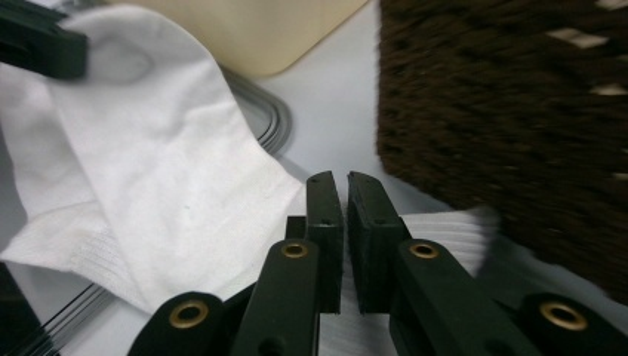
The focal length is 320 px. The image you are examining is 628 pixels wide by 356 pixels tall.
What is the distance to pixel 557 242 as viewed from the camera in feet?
0.403

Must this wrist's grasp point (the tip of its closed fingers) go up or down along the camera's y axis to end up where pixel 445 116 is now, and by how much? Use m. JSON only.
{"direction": "up", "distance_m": 0.029}

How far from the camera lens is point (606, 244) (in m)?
0.110

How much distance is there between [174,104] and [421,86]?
126mm

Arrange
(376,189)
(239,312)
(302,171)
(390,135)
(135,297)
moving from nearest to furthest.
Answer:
(239,312)
(376,189)
(135,297)
(390,135)
(302,171)

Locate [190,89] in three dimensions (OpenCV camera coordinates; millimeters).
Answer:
(-66, -48, 173)

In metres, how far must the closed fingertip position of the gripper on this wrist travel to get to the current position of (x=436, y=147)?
0.051

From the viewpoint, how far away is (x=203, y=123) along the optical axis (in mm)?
173

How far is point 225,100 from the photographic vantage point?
0.593 feet

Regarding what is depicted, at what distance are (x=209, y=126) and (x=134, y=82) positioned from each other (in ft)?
0.141

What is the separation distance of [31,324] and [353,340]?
14.8cm

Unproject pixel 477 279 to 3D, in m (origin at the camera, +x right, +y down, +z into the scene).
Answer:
(0.065, 0.040, 0.127)

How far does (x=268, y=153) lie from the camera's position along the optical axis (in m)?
0.182

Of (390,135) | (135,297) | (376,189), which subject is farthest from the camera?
(390,135)

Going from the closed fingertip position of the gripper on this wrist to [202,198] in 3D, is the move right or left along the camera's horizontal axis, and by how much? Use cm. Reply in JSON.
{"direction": "left", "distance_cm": 6.1}

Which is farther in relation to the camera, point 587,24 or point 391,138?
point 391,138

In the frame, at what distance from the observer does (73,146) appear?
0.147 metres

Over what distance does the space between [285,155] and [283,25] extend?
8.0 cm

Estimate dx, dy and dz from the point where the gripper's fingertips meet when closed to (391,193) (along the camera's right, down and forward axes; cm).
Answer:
(3.1, 0.1, 5.0)

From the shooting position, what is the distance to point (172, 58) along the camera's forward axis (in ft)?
0.543

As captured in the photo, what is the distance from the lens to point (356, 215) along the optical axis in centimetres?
8.8

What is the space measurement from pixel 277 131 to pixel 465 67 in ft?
0.381

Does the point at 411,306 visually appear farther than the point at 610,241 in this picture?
No

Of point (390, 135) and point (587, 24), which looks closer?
point (587, 24)

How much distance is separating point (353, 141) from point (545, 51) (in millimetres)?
110

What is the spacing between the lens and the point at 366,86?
0.207 m

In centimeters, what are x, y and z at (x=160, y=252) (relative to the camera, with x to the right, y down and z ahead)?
(-6.1, 3.0, 12.7)
